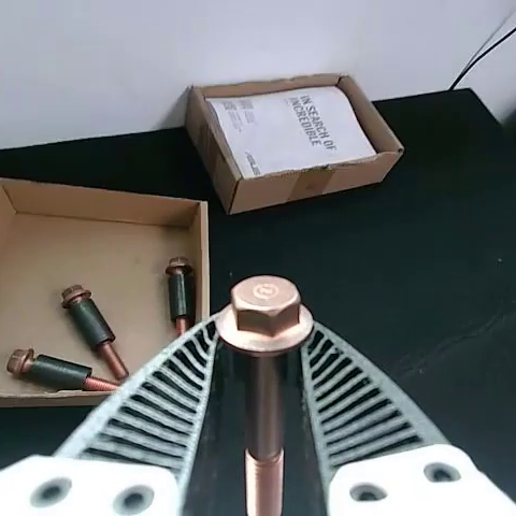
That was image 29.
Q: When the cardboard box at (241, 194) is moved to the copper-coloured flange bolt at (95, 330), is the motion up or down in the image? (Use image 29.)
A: down
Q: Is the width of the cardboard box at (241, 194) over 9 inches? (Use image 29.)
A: nope
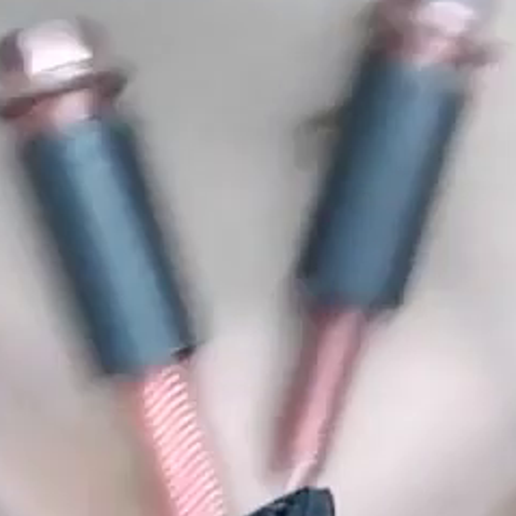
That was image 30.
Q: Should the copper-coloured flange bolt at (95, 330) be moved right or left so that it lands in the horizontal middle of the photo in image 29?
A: right
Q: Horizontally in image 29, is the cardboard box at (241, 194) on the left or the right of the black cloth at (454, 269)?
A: left
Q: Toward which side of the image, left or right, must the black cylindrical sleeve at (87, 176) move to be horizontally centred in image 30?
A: right
